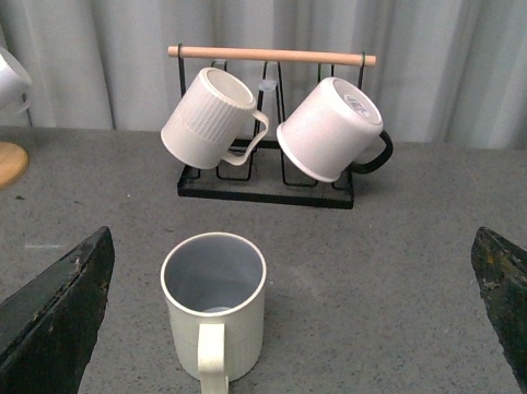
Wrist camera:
Is the cup seen at (213, 305) located on the left relative to the gripper in this image? Reply YES or NO.
YES
What is the remaining forward travel for the fingers to reach the cup seen at (213, 305)?
8.0 in in the pointing direction.
